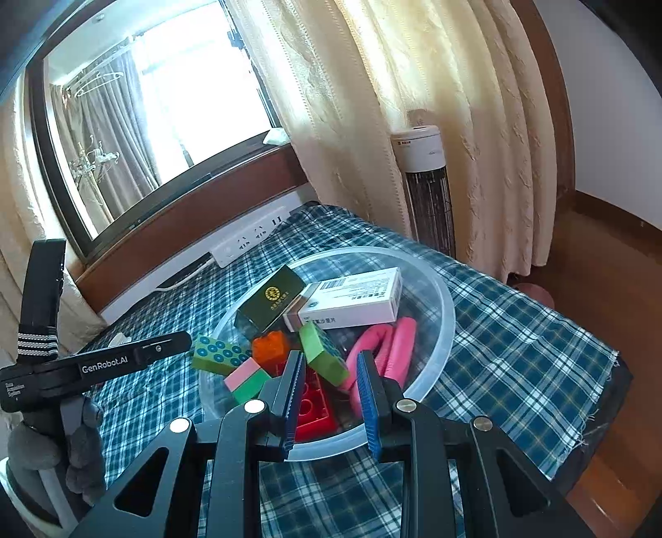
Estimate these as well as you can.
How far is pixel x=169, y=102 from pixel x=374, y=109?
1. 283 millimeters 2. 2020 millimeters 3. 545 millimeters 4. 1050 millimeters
2.
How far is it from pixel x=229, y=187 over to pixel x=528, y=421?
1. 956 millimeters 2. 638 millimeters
2.
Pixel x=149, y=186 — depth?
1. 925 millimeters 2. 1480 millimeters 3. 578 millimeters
2.
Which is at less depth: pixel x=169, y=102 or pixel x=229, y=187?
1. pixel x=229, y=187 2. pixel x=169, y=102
1.
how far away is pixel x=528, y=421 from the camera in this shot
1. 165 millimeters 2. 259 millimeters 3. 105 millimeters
3.
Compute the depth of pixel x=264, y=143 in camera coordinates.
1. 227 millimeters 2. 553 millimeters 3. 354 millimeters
2.
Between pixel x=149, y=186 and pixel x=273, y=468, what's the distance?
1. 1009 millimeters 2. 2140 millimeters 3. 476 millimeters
2.
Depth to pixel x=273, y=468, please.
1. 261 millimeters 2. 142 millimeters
2.
